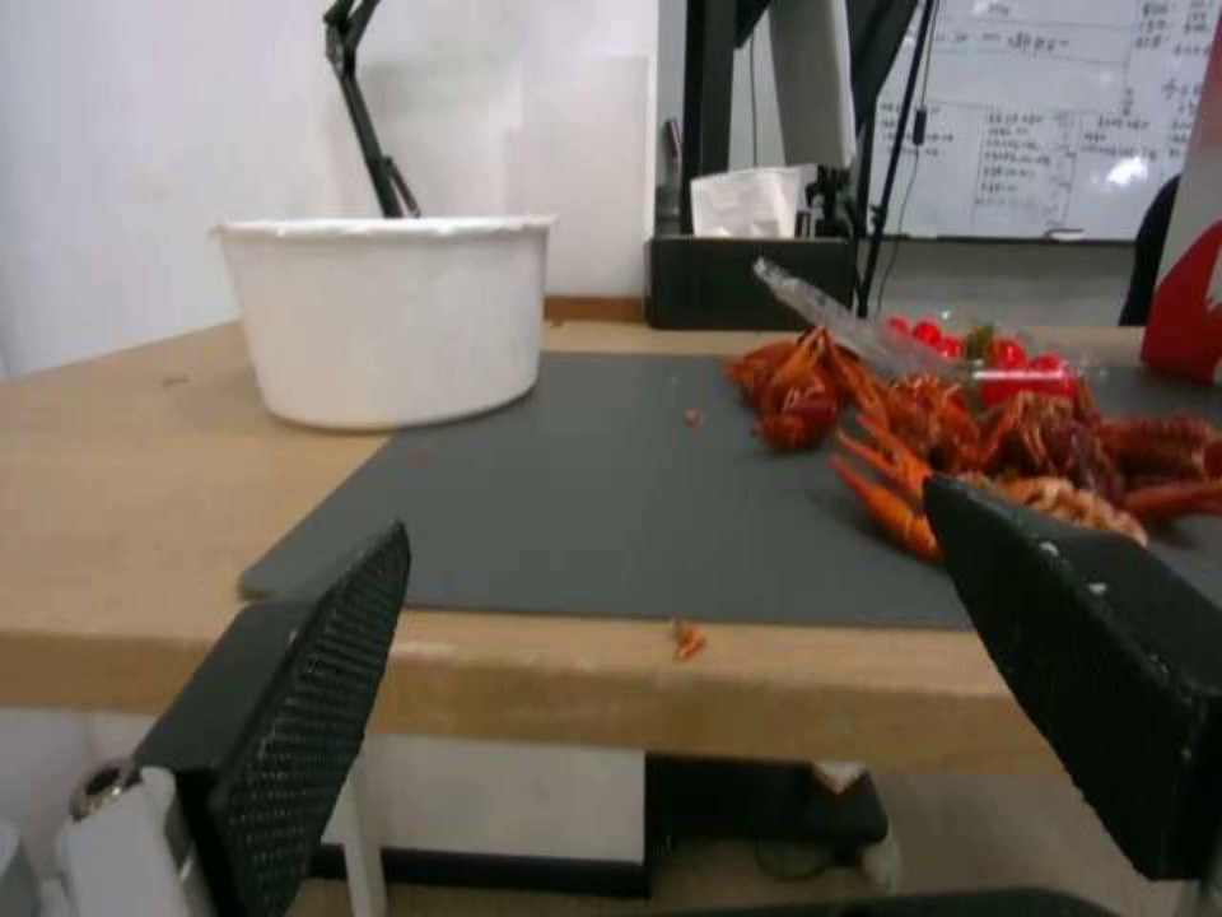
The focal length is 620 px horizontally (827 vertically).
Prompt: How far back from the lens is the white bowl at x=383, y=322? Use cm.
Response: 34.1 centimetres.

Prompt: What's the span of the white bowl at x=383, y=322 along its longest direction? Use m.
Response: 0.177 metres.

